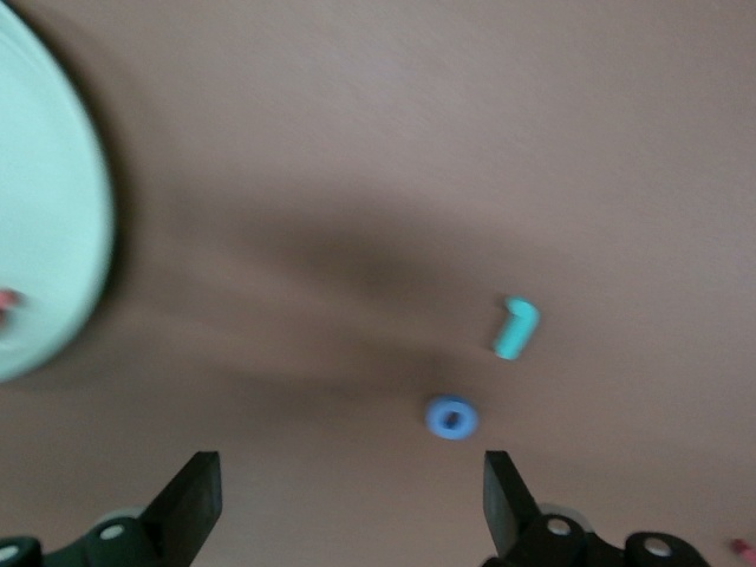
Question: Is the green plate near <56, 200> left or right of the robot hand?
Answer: left

